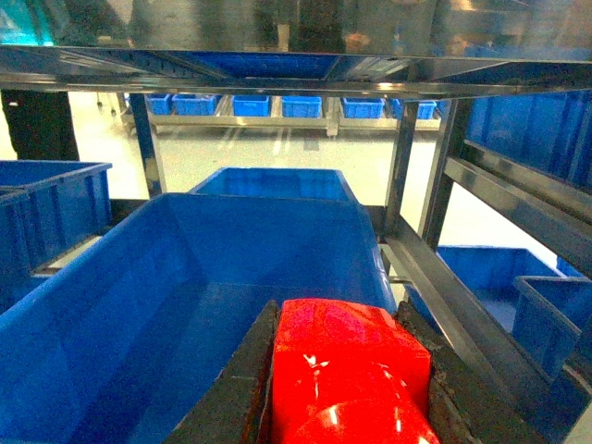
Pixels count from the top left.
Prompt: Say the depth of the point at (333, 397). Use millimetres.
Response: Approx. 67 mm.

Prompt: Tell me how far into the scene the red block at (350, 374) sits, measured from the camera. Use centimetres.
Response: Approx. 7 cm.

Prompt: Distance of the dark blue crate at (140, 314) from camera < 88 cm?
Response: Yes.

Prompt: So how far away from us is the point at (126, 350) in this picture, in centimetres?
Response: Approx. 47 cm.

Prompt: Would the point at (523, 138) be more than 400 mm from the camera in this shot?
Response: Yes.

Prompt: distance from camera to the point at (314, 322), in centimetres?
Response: Approx. 8 cm.

